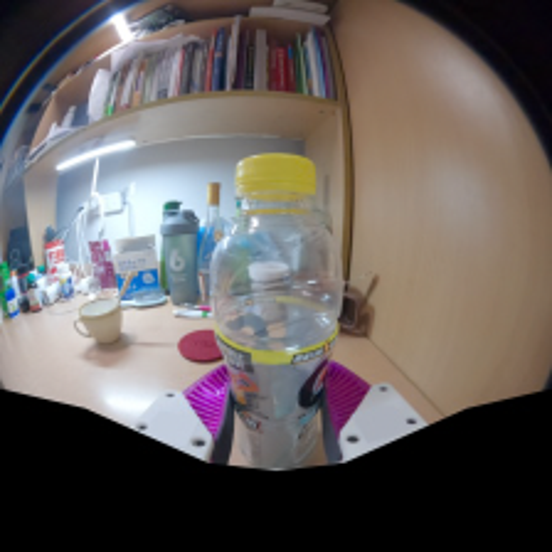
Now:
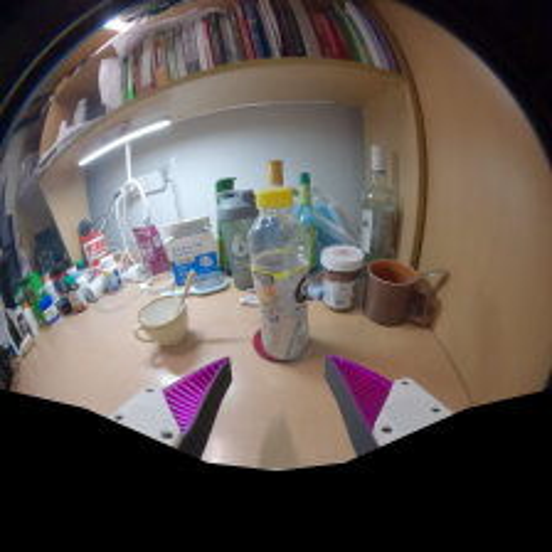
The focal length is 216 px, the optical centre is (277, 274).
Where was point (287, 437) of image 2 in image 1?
hidden
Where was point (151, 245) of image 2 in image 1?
[102, 259]
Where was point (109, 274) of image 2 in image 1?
[63, 281]
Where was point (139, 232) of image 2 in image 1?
[93, 246]
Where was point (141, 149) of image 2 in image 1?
[108, 168]
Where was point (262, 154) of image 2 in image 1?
[210, 184]
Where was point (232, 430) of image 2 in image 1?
hidden
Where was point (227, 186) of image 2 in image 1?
[173, 207]
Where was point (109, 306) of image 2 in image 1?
[60, 310]
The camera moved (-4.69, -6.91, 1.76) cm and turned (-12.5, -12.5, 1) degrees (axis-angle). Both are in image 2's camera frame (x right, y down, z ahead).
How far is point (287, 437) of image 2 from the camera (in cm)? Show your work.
Same point in image 1: hidden, so can't triangulate
Depth by eye ≈ 20.1 cm
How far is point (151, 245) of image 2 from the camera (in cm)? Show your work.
Same point in image 1: (102, 259)
Lens distortion: too large to triangulate
Depth by eye ≈ 55.2 cm
